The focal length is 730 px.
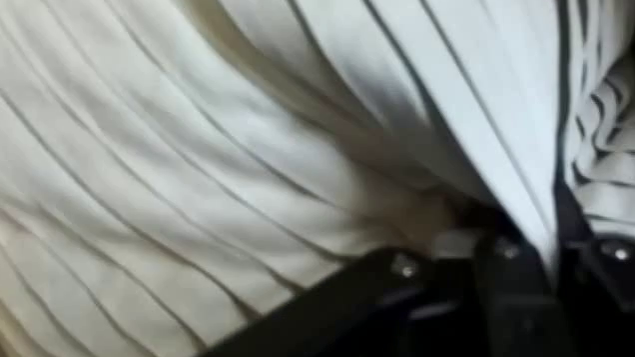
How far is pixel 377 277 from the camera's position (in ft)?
0.386

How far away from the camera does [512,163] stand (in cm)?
13.4

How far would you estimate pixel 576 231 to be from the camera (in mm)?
136

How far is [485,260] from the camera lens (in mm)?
123

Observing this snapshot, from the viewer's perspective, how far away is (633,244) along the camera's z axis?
0.413 ft

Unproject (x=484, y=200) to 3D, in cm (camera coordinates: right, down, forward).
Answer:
(3.1, 0.4, 13.5)

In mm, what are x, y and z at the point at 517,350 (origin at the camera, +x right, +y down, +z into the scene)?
(25, 22, 92)

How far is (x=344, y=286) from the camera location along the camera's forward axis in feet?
0.381

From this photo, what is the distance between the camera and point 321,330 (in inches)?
4.14

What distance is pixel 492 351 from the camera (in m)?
0.093

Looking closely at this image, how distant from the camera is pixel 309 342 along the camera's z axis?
0.103 m

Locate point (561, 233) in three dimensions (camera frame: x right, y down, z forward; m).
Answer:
(0.046, 0.010, 0.137)
